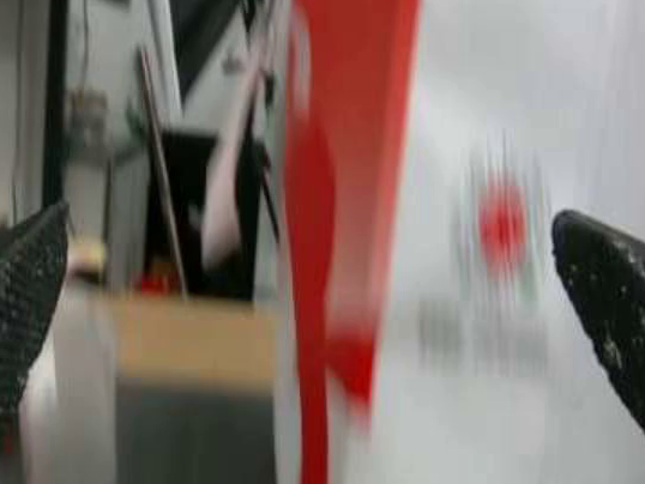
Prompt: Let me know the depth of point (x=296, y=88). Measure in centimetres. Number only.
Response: 27.2

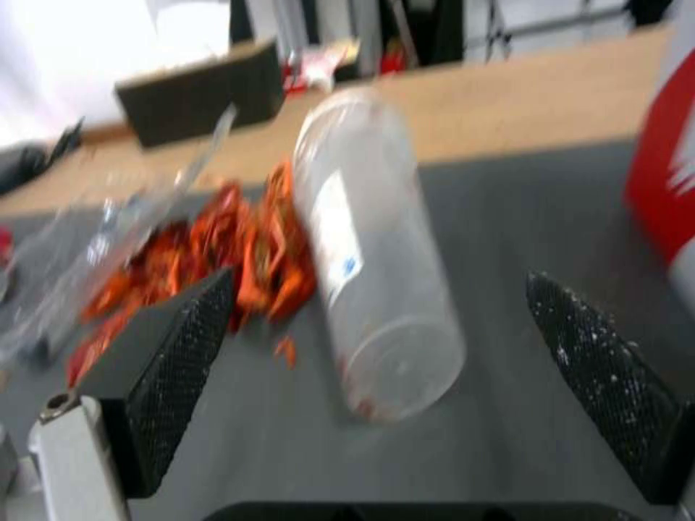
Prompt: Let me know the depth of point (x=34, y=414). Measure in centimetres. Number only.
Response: 23.3

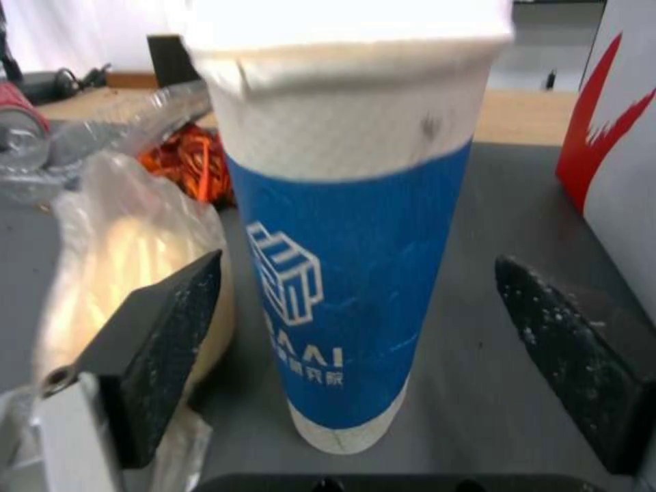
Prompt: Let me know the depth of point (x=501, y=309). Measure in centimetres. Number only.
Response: 19.6

